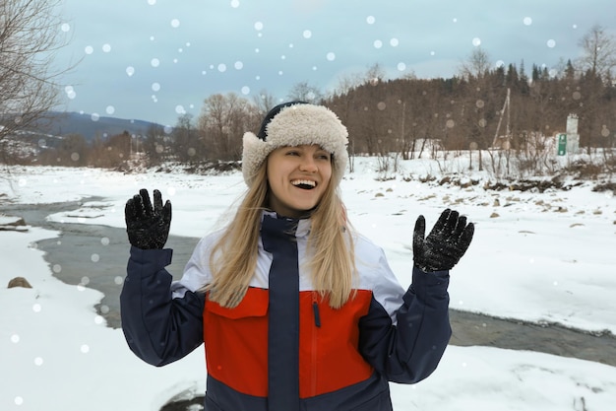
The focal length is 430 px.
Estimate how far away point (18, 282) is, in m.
5.66
